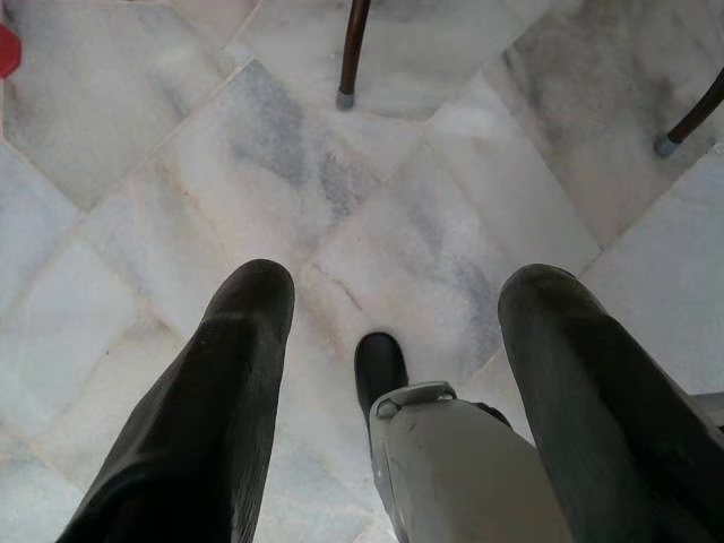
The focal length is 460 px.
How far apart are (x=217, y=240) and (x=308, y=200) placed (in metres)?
0.137

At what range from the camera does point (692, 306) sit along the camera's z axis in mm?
649

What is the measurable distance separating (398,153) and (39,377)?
1.919 feet

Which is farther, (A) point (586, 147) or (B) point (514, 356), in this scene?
(A) point (586, 147)

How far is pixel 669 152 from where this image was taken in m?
0.656

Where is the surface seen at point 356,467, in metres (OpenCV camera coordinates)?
(-0.012, 0.269, 0.630)

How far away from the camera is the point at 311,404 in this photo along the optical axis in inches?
24.96

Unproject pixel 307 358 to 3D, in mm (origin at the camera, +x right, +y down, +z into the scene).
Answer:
(-80, 120, 638)

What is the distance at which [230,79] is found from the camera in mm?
654

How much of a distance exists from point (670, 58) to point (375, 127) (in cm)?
44.0

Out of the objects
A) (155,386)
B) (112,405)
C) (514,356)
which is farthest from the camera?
(112,405)

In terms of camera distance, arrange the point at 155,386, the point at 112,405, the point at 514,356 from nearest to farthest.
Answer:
the point at 155,386 → the point at 514,356 → the point at 112,405

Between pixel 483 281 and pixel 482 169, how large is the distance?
0.518ft

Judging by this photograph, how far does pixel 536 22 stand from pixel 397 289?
436 mm

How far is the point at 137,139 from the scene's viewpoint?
2.135 ft

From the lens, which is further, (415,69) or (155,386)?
(415,69)

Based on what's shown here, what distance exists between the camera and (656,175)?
65.7 centimetres

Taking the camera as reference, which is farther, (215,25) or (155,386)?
(215,25)

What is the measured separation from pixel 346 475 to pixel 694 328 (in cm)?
52.6

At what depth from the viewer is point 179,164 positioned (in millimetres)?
649

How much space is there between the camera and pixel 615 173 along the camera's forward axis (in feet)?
2.154

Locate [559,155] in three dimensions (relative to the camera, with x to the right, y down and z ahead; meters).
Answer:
(0.275, -0.163, 0.657)

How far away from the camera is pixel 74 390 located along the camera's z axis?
24.90 inches
